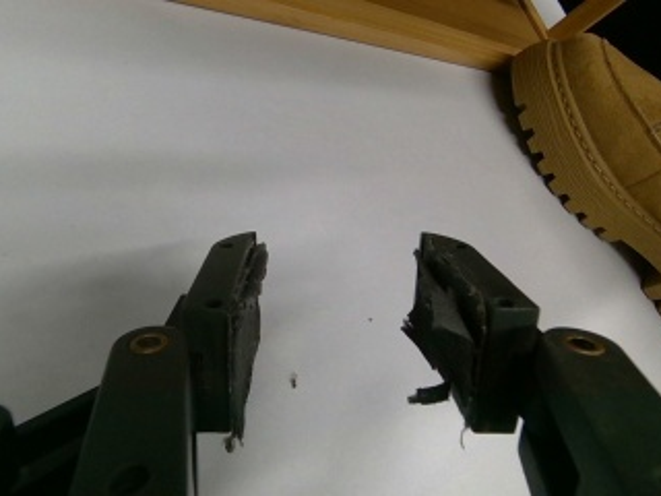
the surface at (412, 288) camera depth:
19.9cm
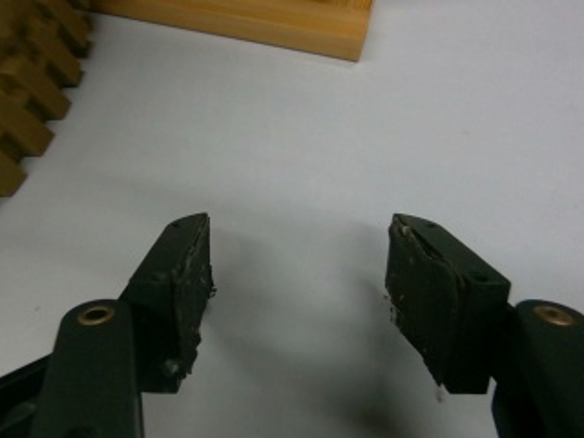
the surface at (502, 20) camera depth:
18.1cm
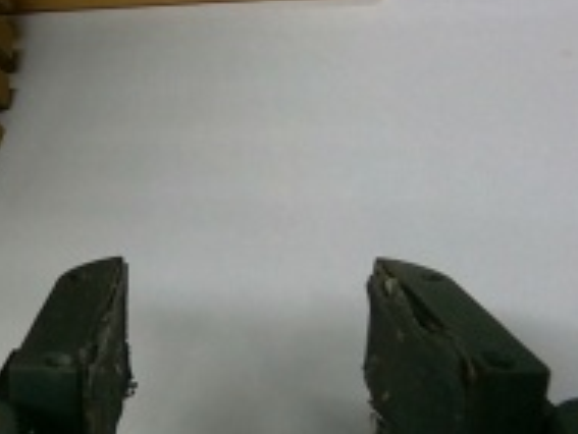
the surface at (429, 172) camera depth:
15.2cm
